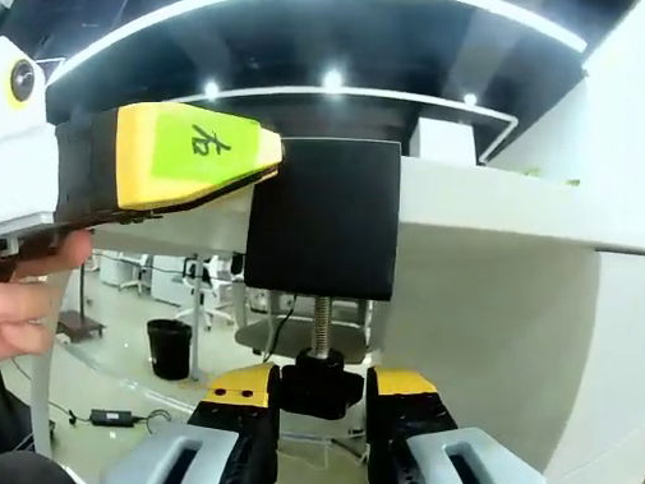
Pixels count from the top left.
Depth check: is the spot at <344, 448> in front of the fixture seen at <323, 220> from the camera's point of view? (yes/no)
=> No.
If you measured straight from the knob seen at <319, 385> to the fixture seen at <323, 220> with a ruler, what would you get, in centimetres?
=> Around 6.2 centimetres, point to point.
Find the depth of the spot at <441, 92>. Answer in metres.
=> I'd estimate 2.733 metres.
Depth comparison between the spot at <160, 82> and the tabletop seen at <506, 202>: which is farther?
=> The spot at <160, 82> is further away.
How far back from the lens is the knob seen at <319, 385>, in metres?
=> Close to 0.093 metres.
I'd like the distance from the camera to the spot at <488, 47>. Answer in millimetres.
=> Roughly 1836 millimetres from the viewpoint.
